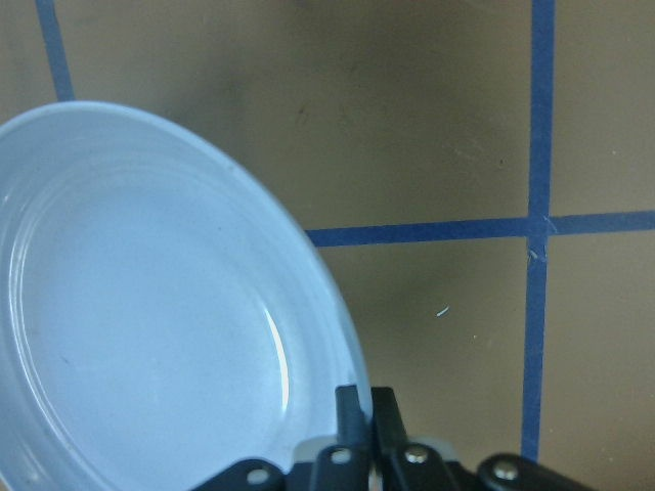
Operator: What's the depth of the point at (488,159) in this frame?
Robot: 0.23 m
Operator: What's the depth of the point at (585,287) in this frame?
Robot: 0.25 m
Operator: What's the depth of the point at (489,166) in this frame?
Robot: 0.23 m
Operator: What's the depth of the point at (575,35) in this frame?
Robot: 0.21 m
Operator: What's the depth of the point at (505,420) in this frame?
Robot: 0.27 m
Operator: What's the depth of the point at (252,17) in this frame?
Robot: 0.23 m
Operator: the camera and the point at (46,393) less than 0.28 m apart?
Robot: Yes
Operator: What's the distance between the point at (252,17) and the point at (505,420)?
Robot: 0.26 m
